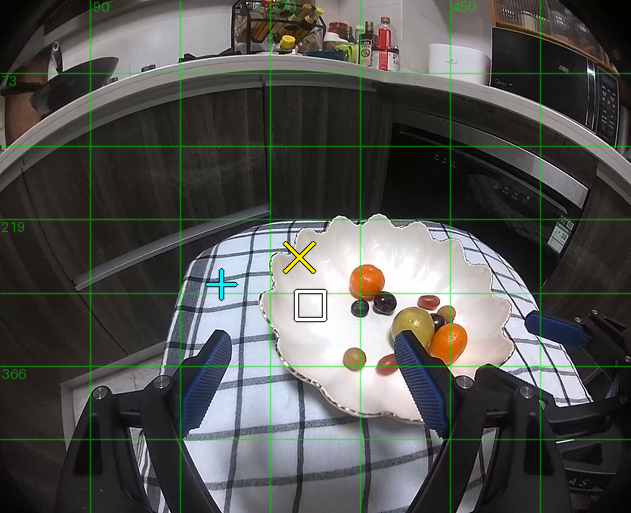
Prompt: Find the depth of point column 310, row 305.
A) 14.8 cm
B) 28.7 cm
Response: B

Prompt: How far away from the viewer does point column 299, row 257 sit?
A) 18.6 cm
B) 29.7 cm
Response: B

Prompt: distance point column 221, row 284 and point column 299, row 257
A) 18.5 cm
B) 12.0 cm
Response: B

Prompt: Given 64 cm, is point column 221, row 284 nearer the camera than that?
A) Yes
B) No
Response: A

